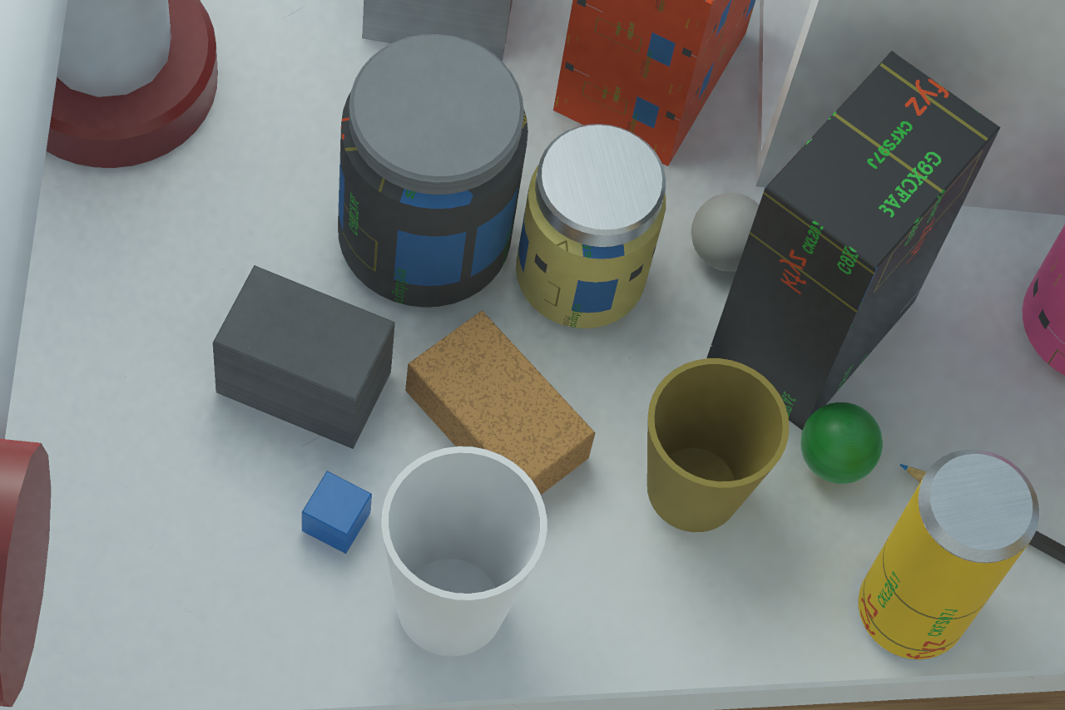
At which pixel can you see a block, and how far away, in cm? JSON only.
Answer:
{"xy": [303, 356], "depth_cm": 112.9}

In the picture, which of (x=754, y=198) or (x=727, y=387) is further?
(x=754, y=198)

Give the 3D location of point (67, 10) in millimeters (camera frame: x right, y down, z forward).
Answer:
(-220, -163, 1143)

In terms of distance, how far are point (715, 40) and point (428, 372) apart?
8.65 inches

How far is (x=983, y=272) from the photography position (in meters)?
1.247

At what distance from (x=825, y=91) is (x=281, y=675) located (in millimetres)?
383

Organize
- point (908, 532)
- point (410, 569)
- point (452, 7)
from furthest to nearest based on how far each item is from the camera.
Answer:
1. point (452, 7)
2. point (410, 569)
3. point (908, 532)

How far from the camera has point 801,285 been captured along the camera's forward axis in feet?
3.600

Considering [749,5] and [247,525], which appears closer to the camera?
[247,525]

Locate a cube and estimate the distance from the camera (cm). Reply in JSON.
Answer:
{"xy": [336, 512], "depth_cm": 112.9}

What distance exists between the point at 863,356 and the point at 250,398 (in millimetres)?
304

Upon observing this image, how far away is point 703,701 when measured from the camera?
3.754ft

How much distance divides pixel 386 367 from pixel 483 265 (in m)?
0.070

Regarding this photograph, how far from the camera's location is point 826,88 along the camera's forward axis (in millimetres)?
1172

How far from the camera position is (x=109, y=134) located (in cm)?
119.9

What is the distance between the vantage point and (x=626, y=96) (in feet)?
4.013

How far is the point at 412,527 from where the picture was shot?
43.29 inches

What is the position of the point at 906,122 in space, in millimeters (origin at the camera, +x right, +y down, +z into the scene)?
(167, -104, 1080)

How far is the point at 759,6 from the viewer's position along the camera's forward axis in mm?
1309
